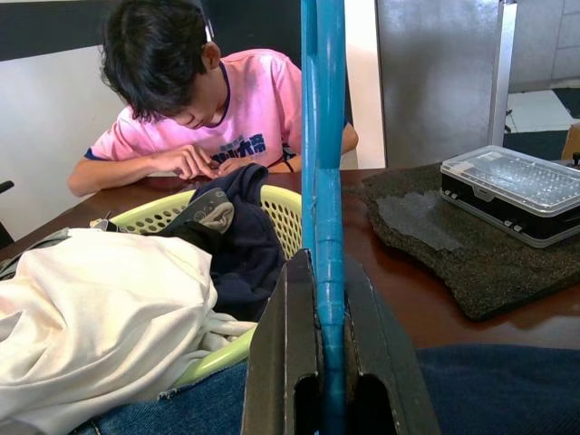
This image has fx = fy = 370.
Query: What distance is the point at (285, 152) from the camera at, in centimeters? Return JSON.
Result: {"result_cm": 85.4}
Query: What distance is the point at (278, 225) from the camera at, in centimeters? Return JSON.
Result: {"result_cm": 44.2}
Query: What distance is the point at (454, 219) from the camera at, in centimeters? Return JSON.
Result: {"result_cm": 42.8}
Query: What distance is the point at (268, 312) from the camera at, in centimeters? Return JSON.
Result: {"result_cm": 7.8}
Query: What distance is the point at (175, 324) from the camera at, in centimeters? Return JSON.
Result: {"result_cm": 21.7}
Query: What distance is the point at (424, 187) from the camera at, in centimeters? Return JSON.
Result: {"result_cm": 51.0}
